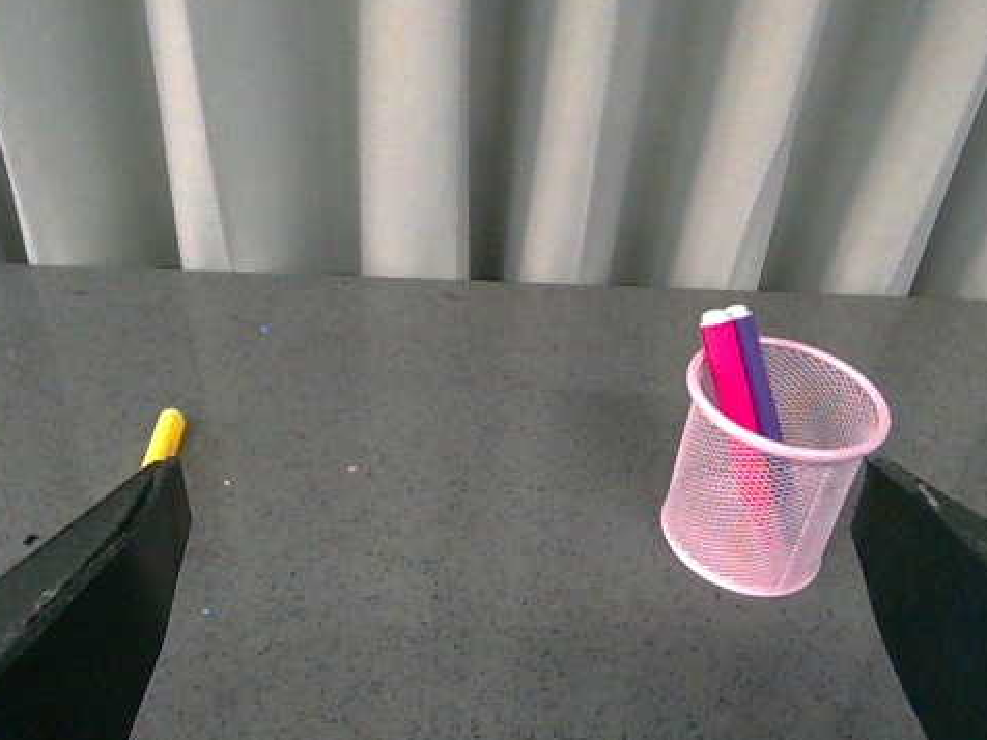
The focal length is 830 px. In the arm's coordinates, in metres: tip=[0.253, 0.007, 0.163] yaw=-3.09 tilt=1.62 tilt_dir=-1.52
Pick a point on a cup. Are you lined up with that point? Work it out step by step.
Cup: at (774, 469)
Where the gripper would land, going straight down: below the picture
Error right in the picture ~ 0.143 m
Error up in the picture ~ 0.209 m
Picture right, in the arm's axes = (cos(yaw), sin(yaw)) = (cos(-3.09), sin(-3.09)) = (-0.999, -0.052)
Picture up, in the arm's axes = (-sin(yaw), cos(yaw)) = (0.052, -0.999)
Move = error right * picture right + error up * picture up = 0.143 * (-0.999, -0.052) + 0.209 * (0.052, -0.999) = (-0.132, -0.216) m
New position = tip + move = (0.253, 0.007) + (-0.132, -0.216) = (0.121, -0.209) m
Distance to move = sqrt((-0.132)**2 + (-0.216)**2) = 0.253 m
Lined up (within 0.02 m)? 0.253 >= 0.02, so no
